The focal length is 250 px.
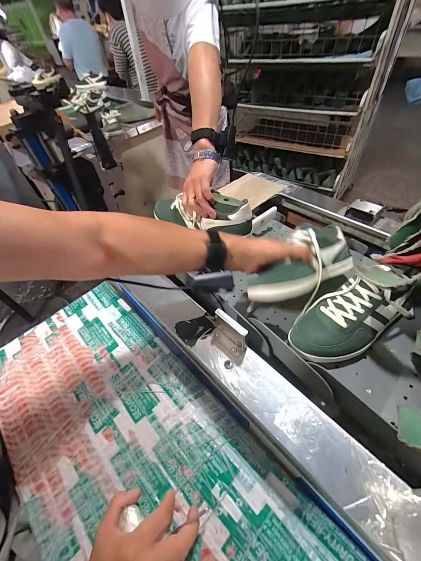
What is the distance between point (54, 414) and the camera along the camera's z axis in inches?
18.18

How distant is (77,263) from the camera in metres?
0.306

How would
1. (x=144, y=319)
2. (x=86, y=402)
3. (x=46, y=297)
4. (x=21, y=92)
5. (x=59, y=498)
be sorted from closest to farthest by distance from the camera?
(x=59, y=498) → (x=86, y=402) → (x=144, y=319) → (x=21, y=92) → (x=46, y=297)

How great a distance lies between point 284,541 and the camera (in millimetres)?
328

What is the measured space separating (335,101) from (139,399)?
1.838 m

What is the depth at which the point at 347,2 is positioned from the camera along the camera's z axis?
1099 mm

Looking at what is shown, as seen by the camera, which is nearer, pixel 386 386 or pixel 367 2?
pixel 386 386

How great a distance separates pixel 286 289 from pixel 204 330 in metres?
0.168

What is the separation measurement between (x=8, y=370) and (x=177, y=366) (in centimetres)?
36.7

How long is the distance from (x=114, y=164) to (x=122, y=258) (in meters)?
1.069

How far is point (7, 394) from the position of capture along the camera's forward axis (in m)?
0.494

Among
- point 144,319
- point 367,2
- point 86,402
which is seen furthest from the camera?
point 367,2

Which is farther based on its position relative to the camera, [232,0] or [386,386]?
[232,0]

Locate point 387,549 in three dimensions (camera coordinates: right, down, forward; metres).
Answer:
(0.191, 0.290, 0.263)

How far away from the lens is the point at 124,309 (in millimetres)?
603

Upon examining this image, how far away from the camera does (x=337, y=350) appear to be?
409mm

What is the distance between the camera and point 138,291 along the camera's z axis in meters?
0.535

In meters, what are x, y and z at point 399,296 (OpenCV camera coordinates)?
(0.337, 0.029, 0.436)

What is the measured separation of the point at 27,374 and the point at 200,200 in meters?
0.527

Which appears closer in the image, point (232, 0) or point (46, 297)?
point (232, 0)

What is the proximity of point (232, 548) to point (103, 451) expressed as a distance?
23.9 cm

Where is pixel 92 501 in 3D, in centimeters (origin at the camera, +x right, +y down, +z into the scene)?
(-18.1, 33.8, 37.6)

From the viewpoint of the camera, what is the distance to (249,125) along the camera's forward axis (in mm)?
2048
